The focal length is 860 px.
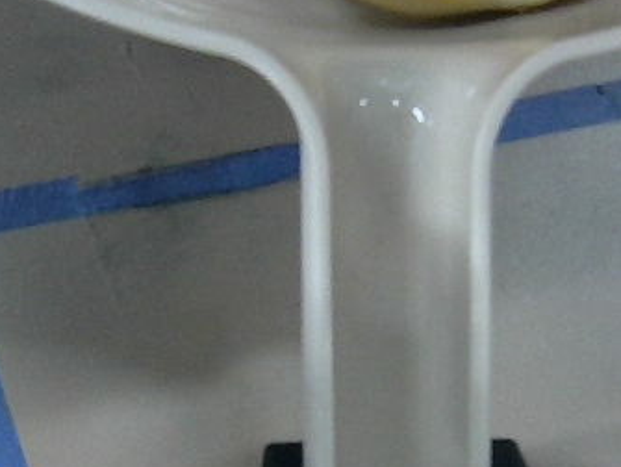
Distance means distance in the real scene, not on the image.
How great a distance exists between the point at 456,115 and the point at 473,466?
2.33 inches

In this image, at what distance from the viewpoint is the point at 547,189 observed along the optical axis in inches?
8.85

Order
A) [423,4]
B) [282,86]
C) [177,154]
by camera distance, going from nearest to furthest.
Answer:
[282,86]
[423,4]
[177,154]

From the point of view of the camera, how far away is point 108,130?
0.21 m

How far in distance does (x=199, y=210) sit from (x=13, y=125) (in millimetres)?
48

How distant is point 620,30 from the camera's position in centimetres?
14.9

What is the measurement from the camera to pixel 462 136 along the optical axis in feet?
0.48

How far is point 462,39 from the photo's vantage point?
0.16 metres

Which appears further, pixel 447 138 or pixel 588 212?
pixel 588 212

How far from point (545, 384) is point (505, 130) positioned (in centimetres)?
6.9

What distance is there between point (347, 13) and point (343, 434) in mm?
84

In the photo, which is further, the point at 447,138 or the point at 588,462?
the point at 588,462

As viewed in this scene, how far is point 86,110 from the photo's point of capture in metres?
0.21

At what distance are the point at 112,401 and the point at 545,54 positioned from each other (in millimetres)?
135

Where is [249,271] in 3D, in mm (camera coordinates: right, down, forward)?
(-16, 10, 218)

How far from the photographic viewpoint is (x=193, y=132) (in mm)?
214

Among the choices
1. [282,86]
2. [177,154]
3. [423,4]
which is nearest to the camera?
[282,86]

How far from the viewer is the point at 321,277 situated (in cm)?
14.3

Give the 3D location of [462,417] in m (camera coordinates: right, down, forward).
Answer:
(0.026, 0.031, 0.143)

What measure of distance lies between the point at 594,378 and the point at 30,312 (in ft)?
0.49

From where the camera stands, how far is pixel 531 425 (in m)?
0.23

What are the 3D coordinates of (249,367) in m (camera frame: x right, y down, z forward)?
(-0.016, 0.035, 0.220)

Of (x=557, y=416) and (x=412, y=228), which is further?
(x=557, y=416)
